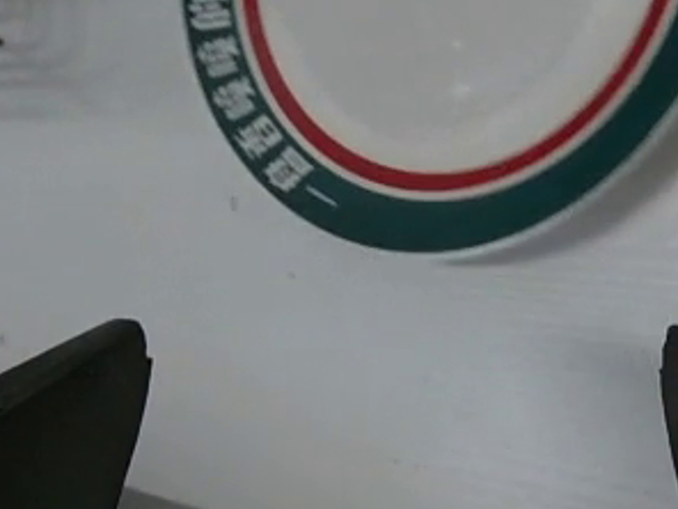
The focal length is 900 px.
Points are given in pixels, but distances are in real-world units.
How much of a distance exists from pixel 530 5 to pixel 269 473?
170 mm

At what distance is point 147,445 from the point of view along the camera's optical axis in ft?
1.100

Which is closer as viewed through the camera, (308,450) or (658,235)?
(658,235)

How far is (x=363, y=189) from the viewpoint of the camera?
262 millimetres

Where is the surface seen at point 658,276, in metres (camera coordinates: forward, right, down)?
(0.218, 0.080, 0.006)

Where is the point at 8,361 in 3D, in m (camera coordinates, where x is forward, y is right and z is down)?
(0.383, -0.134, 0.043)

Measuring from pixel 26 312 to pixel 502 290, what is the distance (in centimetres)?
21.4

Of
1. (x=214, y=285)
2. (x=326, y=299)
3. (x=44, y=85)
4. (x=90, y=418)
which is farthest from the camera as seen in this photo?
(x=44, y=85)

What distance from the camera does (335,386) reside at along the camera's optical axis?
0.925ft

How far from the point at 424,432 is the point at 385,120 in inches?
3.61

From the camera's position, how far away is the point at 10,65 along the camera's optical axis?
0.374 metres

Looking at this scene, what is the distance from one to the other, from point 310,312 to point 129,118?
0.346 ft

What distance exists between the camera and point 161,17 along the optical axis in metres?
0.320

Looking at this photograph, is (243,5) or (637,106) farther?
(243,5)

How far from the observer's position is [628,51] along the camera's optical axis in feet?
0.703

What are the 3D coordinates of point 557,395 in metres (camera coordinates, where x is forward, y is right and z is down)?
(0.237, 0.058, 0.038)

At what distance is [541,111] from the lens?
233mm

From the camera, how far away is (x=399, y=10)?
25.9cm

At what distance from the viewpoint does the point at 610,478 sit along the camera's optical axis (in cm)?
22.9

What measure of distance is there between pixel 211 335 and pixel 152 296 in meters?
0.031

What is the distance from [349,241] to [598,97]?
0.270 feet

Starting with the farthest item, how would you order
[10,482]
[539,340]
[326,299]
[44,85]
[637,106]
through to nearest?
[44,85] → [326,299] → [539,340] → [637,106] → [10,482]

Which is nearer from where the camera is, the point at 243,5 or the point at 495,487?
the point at 495,487
